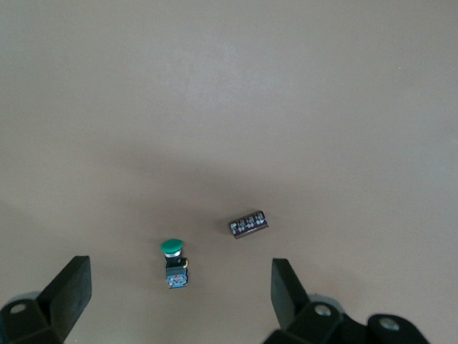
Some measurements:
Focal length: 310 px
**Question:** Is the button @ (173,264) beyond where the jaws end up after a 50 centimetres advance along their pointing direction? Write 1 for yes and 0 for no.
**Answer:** 0

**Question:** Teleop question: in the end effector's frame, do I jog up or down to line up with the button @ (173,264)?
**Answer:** down

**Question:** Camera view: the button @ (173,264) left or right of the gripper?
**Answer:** left

